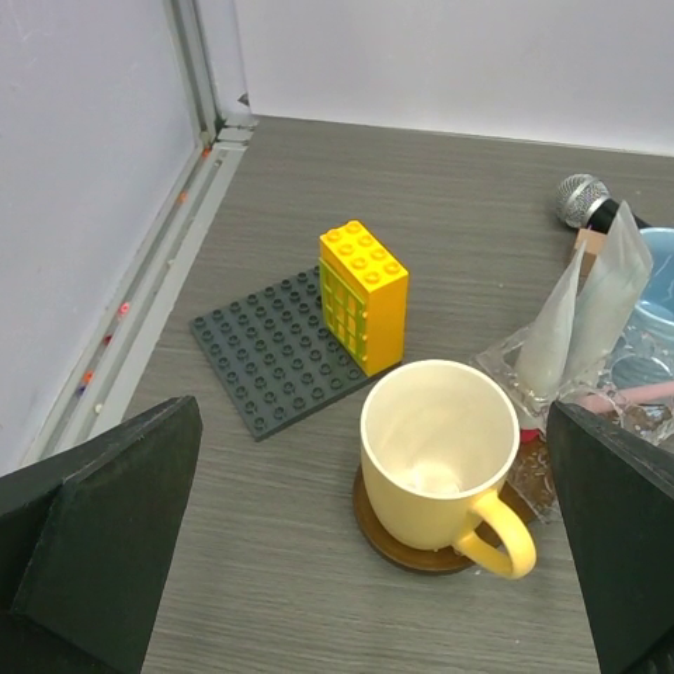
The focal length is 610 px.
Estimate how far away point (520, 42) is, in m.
0.62
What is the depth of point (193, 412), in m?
0.14
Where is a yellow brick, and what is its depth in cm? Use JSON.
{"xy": [362, 274], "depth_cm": 40.1}
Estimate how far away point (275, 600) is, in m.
0.37
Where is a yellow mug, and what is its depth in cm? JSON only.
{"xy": [437, 413], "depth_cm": 35.8}
